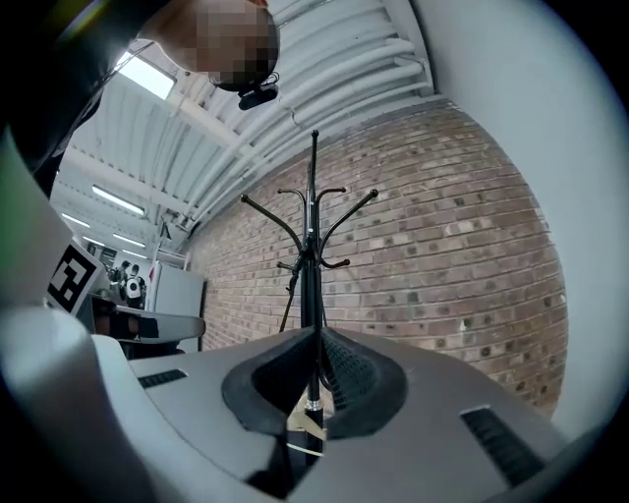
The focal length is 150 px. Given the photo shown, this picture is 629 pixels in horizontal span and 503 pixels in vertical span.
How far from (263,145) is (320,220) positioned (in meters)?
0.939

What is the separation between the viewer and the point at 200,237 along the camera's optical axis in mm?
2319

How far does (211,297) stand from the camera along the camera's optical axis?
135.8cm

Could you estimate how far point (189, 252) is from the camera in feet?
7.905

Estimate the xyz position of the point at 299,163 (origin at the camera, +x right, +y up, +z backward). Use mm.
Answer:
(-152, 766, -1163)

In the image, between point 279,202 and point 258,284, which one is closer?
point 258,284

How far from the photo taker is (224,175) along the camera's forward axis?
148.2 cm

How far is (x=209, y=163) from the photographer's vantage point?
158.8 centimetres

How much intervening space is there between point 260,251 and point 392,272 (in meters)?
0.879

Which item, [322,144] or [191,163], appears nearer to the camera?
[322,144]

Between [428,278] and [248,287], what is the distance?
1.089 metres

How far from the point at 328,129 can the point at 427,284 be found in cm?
132.8

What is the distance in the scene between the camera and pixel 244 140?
1.038m

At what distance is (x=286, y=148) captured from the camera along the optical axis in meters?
1.174

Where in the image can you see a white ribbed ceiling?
(324, 70)

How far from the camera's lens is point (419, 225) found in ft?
1.762

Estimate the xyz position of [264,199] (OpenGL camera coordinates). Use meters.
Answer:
(-0.474, 0.477, -1.268)

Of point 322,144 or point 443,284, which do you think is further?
point 322,144
